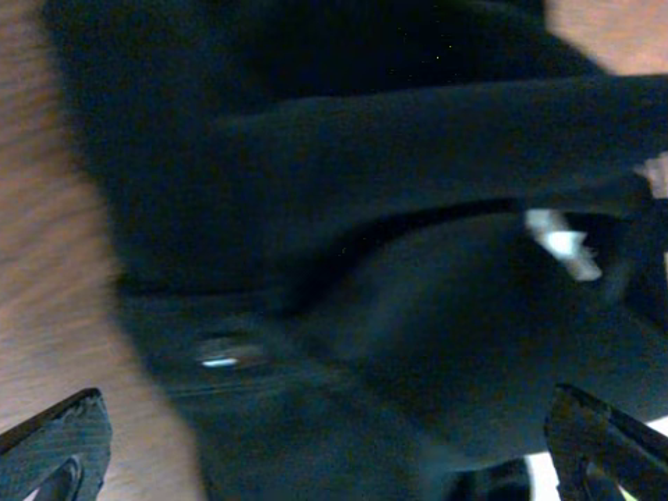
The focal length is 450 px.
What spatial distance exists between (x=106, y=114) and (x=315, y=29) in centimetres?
7.5

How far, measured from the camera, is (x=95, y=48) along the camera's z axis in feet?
0.410

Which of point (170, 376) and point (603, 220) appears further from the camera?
point (603, 220)

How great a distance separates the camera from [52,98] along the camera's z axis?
4.86 inches

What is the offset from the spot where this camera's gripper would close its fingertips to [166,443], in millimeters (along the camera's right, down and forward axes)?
(-55, 32, 57)

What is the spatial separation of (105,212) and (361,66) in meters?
0.102

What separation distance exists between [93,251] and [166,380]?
4.7 centimetres

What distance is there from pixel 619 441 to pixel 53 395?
0.473 ft

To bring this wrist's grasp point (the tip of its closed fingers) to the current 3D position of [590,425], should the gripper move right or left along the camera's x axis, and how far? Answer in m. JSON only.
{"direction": "right", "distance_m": 0.047}

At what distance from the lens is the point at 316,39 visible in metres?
0.158

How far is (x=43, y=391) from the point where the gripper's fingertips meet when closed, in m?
0.092

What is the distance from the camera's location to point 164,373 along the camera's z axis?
146 mm

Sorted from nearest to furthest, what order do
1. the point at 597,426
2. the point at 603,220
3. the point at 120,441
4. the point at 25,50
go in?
1. the point at 597,426
2. the point at 25,50
3. the point at 120,441
4. the point at 603,220

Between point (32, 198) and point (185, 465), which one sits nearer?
point (32, 198)

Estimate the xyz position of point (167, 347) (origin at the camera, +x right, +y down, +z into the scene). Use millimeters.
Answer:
(-53, 31, 144)

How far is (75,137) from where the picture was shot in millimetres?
127

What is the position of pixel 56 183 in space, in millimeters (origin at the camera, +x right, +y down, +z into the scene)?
(-79, -19, 127)

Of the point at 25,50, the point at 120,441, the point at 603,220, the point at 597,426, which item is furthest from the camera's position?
the point at 603,220

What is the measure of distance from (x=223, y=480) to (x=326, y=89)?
14.6 cm

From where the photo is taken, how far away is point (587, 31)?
0.760 ft

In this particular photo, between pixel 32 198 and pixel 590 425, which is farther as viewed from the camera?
pixel 32 198

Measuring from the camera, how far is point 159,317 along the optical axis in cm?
14.1

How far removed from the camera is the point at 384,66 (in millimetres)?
171

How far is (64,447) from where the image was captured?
0.259ft

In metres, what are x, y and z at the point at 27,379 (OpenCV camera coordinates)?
(-0.089, 0.037, 0.130)

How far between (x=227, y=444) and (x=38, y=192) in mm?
103

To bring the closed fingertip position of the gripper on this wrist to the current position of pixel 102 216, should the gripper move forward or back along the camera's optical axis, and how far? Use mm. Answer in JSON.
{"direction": "forward", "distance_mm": 38}
